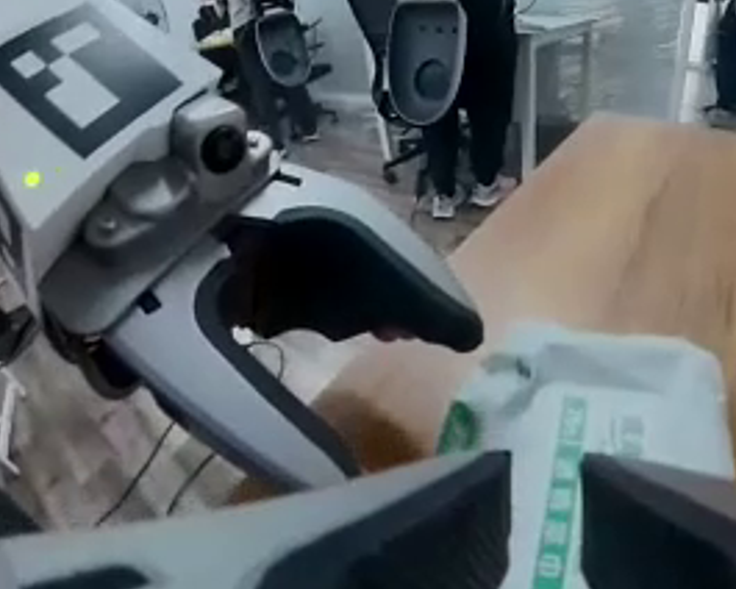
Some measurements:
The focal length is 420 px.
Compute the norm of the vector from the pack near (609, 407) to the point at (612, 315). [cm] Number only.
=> 11.2
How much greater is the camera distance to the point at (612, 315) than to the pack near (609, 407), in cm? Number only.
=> 8.8
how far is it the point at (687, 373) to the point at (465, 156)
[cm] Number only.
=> 175.0
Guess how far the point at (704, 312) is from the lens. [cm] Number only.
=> 21.6
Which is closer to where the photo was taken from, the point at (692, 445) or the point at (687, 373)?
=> point at (692, 445)
